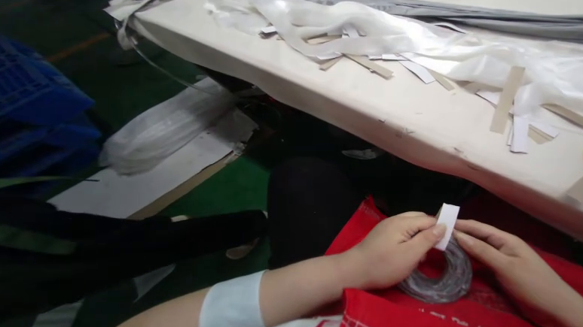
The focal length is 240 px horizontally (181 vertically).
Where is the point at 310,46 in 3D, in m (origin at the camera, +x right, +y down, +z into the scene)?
(0.028, -0.301, 0.434)

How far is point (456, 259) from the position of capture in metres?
0.24

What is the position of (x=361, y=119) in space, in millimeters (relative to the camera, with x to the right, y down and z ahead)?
(115, -99, 392)

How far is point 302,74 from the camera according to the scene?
1.468 feet

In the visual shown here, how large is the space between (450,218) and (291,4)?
634 mm

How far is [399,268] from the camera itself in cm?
23.4

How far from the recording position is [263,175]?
1.24 m

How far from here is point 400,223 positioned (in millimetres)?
261

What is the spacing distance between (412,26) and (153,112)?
1361 mm

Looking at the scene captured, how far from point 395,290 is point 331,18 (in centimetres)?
57.6

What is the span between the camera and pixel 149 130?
1429mm

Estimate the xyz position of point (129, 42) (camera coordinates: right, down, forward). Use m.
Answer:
(-0.465, -0.487, 0.834)

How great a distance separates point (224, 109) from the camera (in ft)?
4.78

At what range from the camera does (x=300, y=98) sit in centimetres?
50.4

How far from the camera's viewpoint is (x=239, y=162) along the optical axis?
1324 millimetres

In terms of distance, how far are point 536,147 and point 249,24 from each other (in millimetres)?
678
